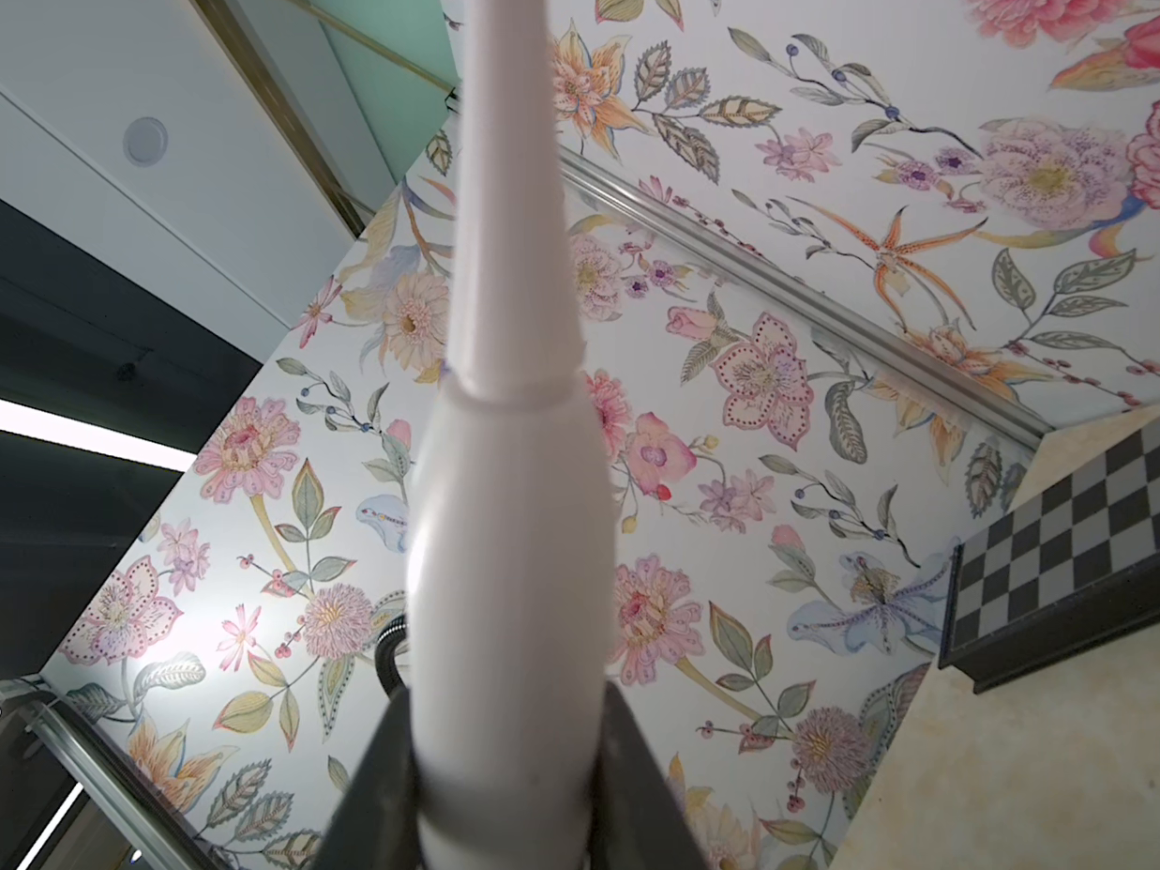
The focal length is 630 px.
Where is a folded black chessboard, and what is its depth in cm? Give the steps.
Position in the image: (1142, 520)
Endpoints: (1091, 459), (1156, 622)
Span in pixels = sqrt((1156 - 1091)^2 + (622 - 459)^2) = 175 px
Actual span ≈ 14.5 cm
Depth = focal length * actual span / span in pixels = 630 * 14.5 / 175 = 52.2 cm
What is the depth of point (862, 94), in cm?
57.6
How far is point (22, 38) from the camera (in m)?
1.442
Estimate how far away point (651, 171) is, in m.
0.888
